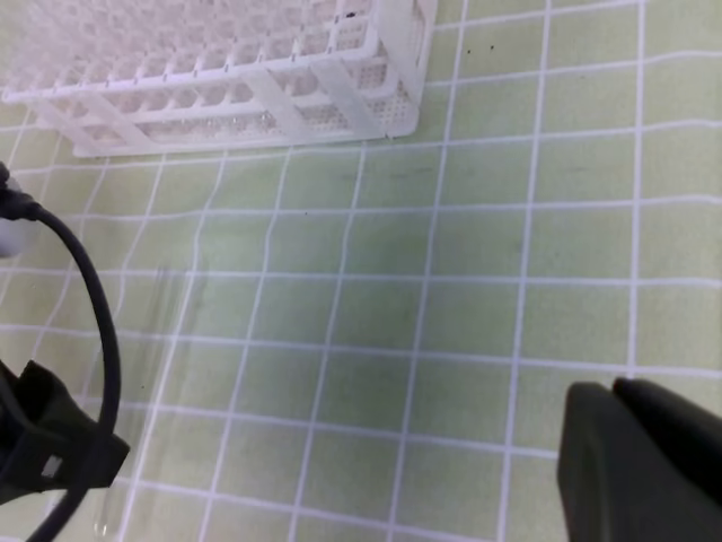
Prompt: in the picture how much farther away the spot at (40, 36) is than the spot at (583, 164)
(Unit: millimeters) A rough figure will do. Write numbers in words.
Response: Ninety-three millimetres

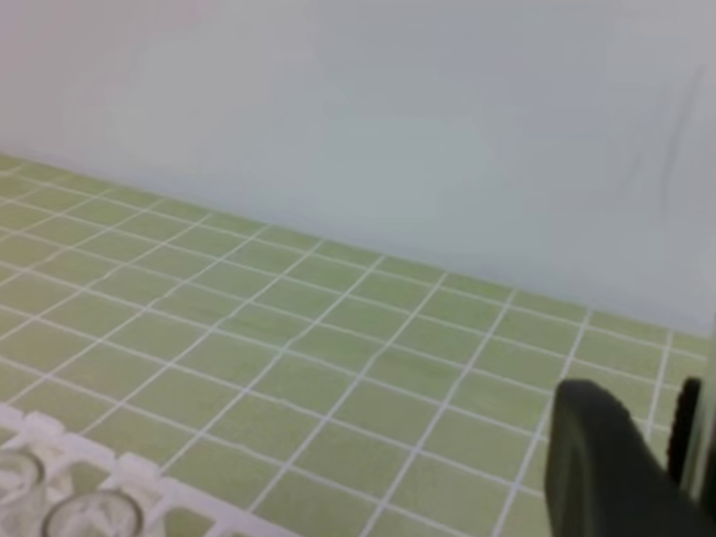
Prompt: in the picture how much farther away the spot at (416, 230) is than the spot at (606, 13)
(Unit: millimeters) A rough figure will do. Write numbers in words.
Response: One hundred eight millimetres

